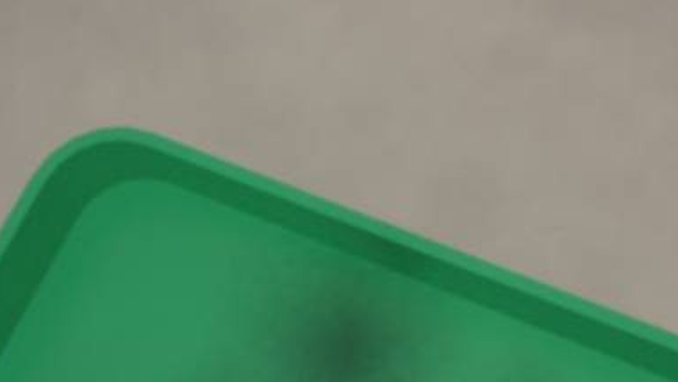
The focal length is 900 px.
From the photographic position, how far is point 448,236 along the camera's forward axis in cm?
34.5

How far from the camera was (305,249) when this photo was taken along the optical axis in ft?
1.123

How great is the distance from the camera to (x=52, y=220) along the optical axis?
333mm

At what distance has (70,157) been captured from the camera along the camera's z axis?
32.1cm

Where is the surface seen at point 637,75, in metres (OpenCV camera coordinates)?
(0.123, -0.047, 0.365)

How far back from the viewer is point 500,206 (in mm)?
348

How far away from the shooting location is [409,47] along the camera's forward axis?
14.75 inches

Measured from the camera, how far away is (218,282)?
0.339m

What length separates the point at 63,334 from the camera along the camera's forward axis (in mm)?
335

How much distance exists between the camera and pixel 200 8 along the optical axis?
386 mm
